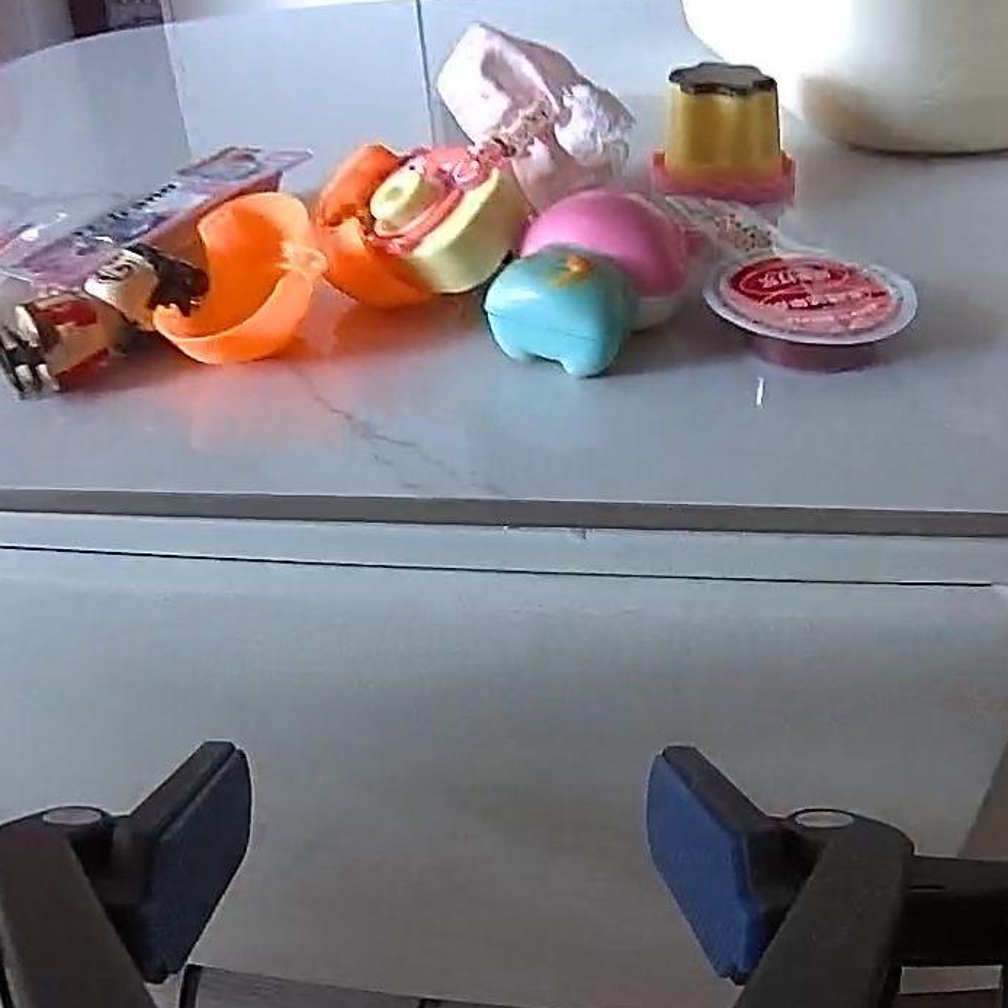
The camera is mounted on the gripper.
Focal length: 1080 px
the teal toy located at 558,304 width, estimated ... 3.9 cm.
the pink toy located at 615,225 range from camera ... 28.4 cm.
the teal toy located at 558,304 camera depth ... 27.3 cm.
